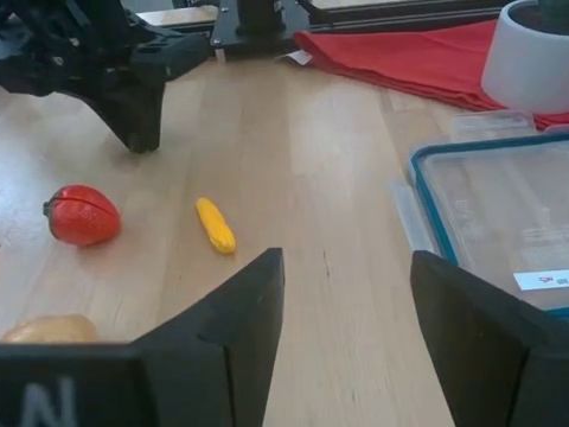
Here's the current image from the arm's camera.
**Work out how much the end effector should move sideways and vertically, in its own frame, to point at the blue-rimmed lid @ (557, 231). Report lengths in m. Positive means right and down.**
0.161, 0.052

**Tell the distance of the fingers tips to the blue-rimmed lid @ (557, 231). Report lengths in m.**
0.227

